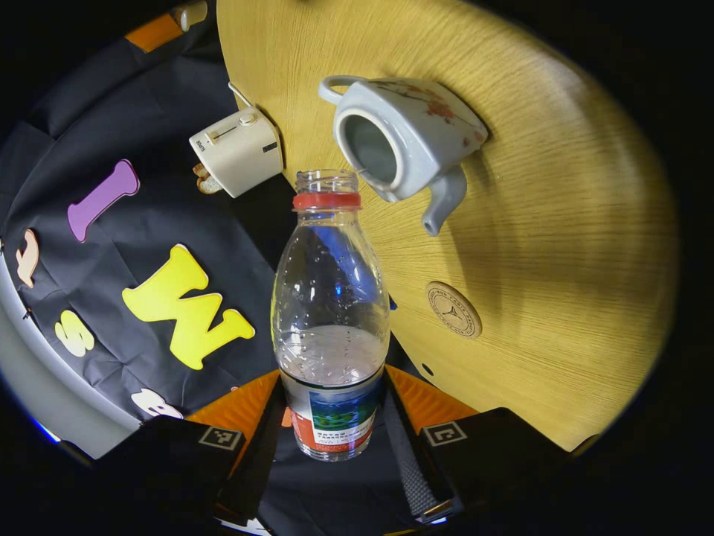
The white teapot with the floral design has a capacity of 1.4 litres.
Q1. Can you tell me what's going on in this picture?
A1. A gripper holds a clear plastic bottle partly filled with liquid near a wooden table with a flowered teapot, a toaster-like white object and a round coaster, with colourful letters on black cloth beside it.

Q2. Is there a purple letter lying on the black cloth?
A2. Yes, a purple letter that looks like an I is on the black cloth.

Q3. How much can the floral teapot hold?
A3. The floral teapot can hold 1.4 litres.

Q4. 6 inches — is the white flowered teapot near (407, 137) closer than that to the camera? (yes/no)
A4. yes

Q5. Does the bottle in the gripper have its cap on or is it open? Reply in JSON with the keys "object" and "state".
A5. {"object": "bottle", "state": "open"}

